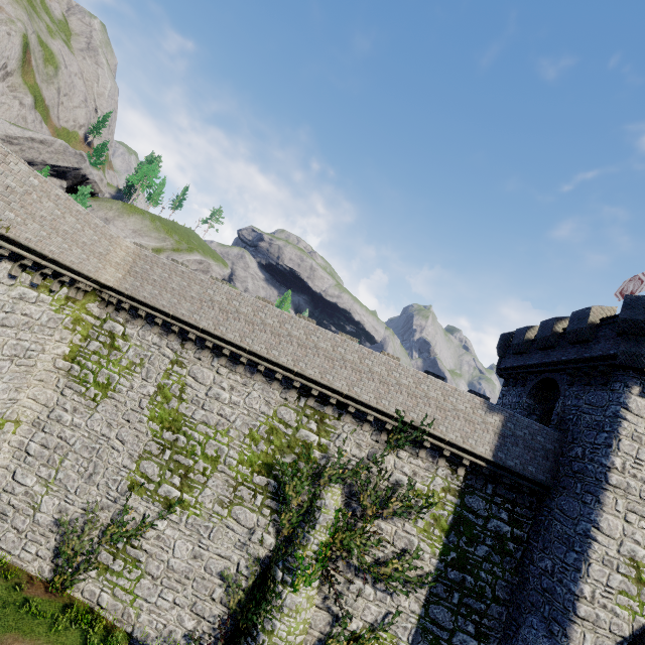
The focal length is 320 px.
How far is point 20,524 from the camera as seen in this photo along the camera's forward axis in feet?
49.8

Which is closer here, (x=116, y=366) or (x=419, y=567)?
(x=419, y=567)

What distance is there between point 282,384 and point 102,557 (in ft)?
37.1

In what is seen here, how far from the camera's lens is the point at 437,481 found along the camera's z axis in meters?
15.7

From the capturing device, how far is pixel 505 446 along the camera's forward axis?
15.6 meters

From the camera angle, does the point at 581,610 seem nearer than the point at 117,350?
Yes

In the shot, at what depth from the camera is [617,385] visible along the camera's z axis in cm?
1413

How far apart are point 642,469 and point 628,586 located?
4347mm

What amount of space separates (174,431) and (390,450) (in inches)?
423

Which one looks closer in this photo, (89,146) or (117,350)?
(117,350)

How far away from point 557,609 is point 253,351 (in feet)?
53.6

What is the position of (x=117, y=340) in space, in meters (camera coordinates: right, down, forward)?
(-10.80, 0.93, 16.98)

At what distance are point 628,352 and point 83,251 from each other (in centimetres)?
2477

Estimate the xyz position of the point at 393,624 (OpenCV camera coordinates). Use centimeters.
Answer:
(314, 1334, 1426)

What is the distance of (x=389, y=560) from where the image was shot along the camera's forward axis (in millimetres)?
14602

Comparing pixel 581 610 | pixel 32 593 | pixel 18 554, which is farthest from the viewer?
pixel 18 554

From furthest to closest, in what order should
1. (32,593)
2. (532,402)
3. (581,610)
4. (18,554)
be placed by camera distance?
(532,402), (18,554), (32,593), (581,610)

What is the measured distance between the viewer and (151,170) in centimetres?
6506

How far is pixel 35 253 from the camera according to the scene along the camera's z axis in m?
13.1

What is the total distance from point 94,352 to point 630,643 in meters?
25.8

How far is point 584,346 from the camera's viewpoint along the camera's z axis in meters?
16.4

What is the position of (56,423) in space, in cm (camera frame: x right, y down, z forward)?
(-1325, 505, 1609)

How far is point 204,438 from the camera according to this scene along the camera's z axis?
52.5ft
